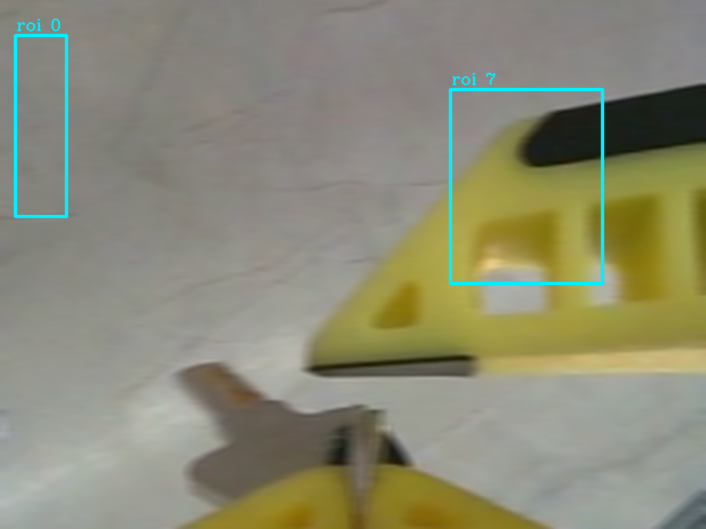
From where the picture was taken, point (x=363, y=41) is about 27.3 cm away.
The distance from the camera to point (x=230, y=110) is 25.2 cm.
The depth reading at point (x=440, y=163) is 29.7 cm.
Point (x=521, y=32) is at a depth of 30.7 cm.
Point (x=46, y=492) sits 24.2 cm from the camera.
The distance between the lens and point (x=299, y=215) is 27.0 cm.
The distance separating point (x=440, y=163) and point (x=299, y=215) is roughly 5.4 cm.
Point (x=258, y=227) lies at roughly 26.3 cm from the camera.
